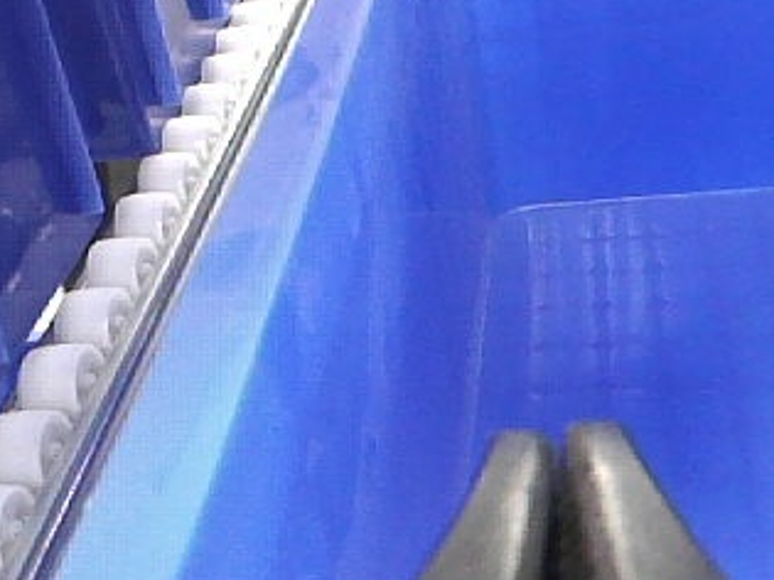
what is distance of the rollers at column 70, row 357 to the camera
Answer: 445 millimeters from the camera.
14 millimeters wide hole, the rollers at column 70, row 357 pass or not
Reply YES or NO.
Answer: NO
